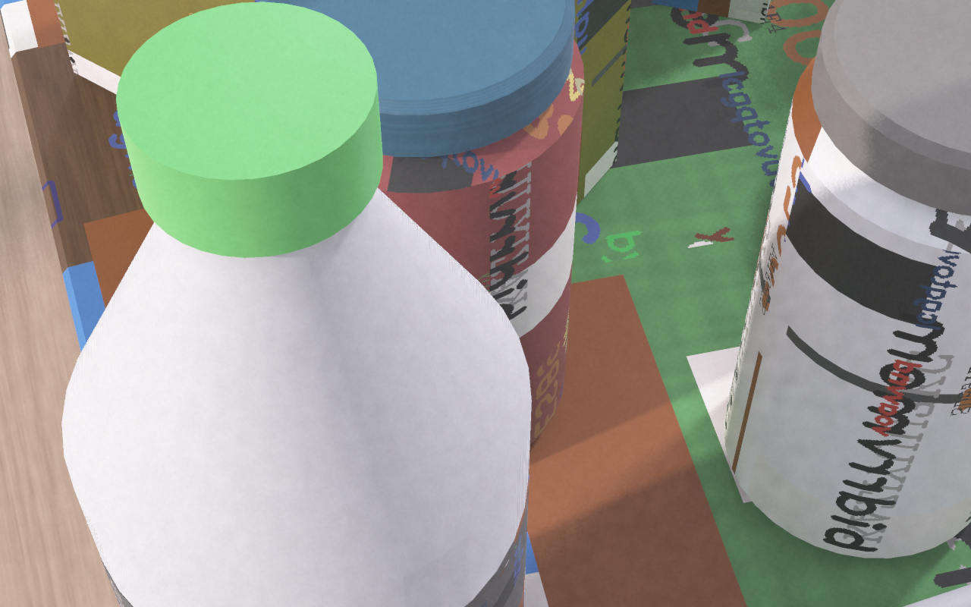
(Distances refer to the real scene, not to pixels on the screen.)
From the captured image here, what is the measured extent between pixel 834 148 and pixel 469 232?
73 millimetres

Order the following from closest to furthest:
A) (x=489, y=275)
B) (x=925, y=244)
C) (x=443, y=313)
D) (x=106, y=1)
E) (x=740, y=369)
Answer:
(x=443, y=313) → (x=925, y=244) → (x=489, y=275) → (x=740, y=369) → (x=106, y=1)

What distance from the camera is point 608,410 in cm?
39.1

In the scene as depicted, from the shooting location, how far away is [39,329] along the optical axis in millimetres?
1307

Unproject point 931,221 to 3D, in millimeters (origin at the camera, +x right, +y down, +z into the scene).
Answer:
(81, -15, 273)

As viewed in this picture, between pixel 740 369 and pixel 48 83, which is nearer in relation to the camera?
pixel 740 369

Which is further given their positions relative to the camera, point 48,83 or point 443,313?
point 48,83

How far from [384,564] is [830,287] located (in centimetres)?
13.1

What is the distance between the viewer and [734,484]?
377mm

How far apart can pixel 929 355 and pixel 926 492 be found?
5.1 cm

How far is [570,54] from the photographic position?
0.299 meters

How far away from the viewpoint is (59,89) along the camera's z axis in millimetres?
468

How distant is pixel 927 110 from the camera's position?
0.267m

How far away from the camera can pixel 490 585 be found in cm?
22.6

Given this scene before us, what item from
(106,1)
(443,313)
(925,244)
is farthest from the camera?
(106,1)

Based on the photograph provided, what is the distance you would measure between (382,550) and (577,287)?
8.80 inches

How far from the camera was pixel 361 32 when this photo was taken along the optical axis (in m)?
0.290

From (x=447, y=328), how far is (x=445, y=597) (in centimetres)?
4.1

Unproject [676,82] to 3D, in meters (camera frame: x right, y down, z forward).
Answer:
(0.059, -0.069, 0.470)

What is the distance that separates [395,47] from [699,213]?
0.553 feet

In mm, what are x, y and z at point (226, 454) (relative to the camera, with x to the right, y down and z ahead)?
(-33, 19, 192)

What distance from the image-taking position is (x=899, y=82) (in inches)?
10.70
